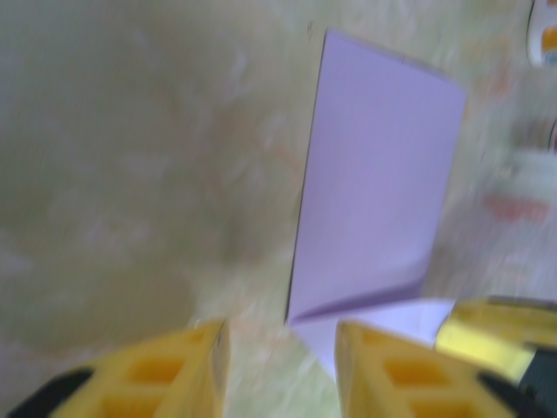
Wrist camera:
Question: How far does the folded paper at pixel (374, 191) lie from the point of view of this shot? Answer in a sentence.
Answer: The camera sees the folded paper at pixel (374, 191) at a depth of 0.143 m.

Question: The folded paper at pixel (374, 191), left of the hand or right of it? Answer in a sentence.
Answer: Measured against the claw, the folded paper at pixel (374, 191) lies right.

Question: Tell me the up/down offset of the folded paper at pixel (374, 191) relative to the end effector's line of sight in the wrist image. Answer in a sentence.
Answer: The end-effector-frame vertical offset from the gripper line to the folded paper at pixel (374, 191) comes out to 0.009 m up.

